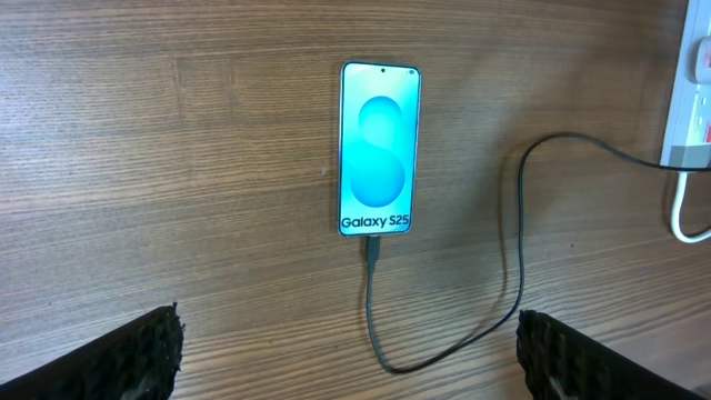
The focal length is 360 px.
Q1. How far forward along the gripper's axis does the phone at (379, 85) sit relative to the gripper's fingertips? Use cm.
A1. 23.9 cm

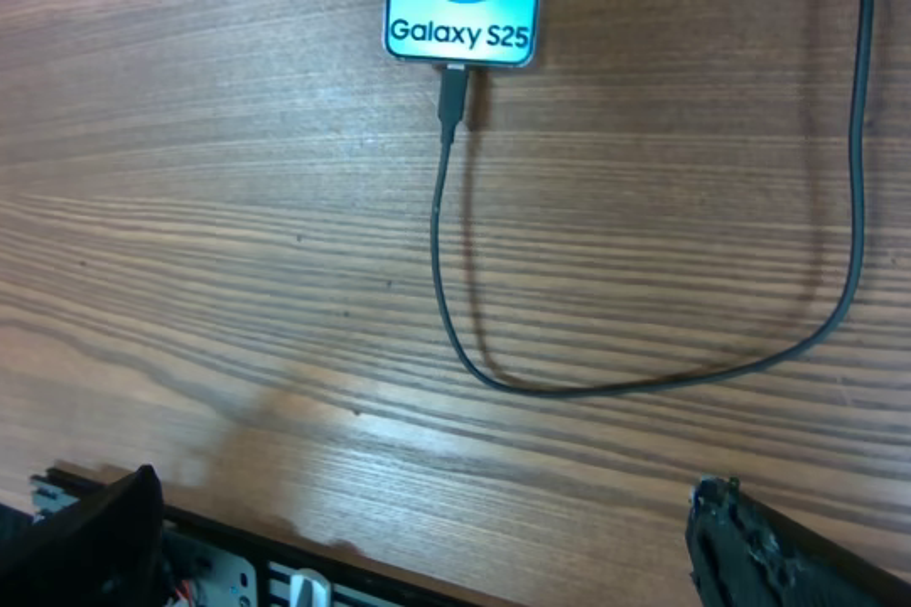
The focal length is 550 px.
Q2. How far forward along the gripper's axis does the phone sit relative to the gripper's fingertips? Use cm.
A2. 20.7 cm

